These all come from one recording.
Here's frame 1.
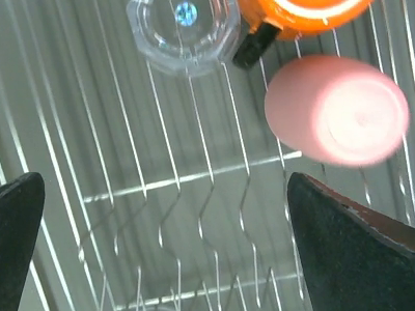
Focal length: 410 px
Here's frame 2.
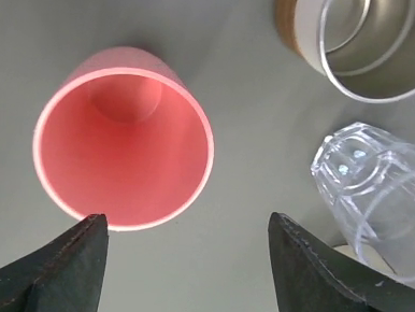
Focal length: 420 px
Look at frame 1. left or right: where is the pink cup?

right

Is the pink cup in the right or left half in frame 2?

left

